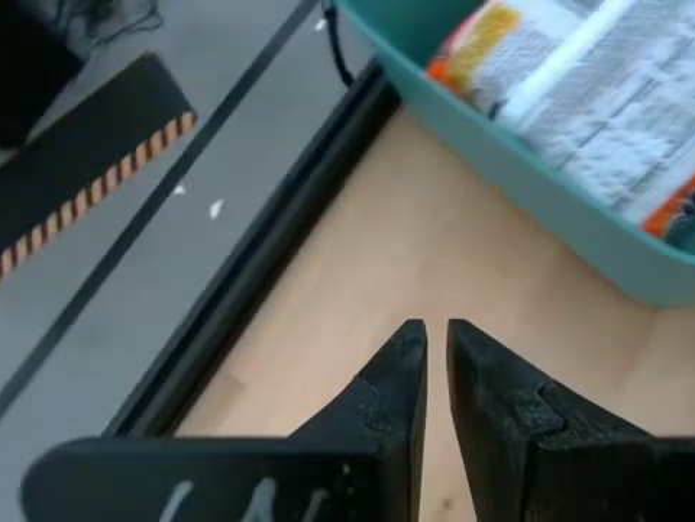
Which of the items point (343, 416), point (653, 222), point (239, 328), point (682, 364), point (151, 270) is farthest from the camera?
point (151, 270)

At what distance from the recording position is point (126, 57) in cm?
186.8

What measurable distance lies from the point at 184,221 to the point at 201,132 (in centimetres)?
31.9

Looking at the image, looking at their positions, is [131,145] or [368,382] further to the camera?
[131,145]

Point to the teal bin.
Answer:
(579,234)

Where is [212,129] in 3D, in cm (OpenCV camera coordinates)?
(-42.1, -41.3, 152.7)

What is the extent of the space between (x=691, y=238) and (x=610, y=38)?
0.083m

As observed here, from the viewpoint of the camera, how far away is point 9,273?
158.4cm

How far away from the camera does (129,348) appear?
1.291 meters

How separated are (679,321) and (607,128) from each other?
0.080 m

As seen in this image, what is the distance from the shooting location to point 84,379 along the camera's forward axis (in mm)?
1304

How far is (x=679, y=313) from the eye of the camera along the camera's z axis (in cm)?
16.6

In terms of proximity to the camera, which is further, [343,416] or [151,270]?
[151,270]

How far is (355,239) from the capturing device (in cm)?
23.1

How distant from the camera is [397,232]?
224mm

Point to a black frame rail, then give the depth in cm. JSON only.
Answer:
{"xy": [262, 247], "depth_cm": 22.9}

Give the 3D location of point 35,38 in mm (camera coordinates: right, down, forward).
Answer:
(-1116, -801, 1803)

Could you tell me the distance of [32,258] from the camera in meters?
1.575

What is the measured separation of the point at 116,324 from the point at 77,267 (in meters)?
0.275

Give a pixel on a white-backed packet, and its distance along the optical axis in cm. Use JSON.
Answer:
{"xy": [652, 102], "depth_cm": 14.5}
